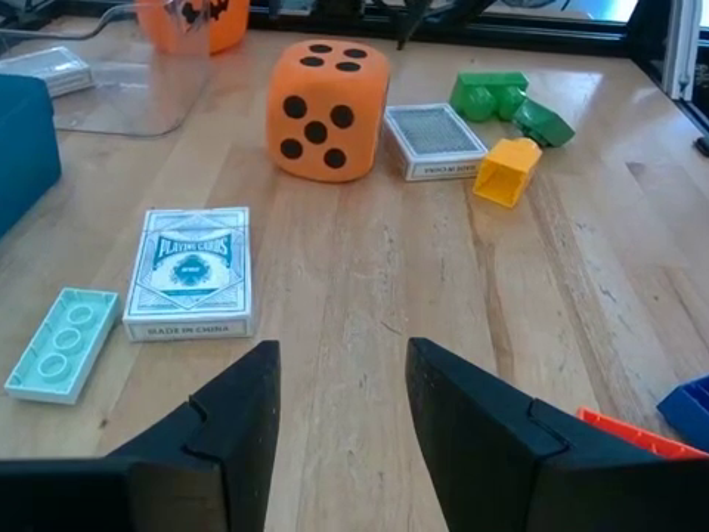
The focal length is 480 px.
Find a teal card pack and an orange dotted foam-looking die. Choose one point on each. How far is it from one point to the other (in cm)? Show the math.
Teal card pack: at (192, 290), depth ≈ 25.7 cm
Orange dotted foam-looking die: at (327, 98), depth ≈ 32.4 cm
Difference across the image ≈ 14.9 cm
Depth difference = 32.4 − 25.7 = 6.7 cm
Distance = √(difference across the image² + depth difference²) = √(14.9² + 6.7²) = 16.3 cm
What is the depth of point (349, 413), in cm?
22.9
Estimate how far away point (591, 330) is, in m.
0.269
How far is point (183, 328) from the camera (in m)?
0.250
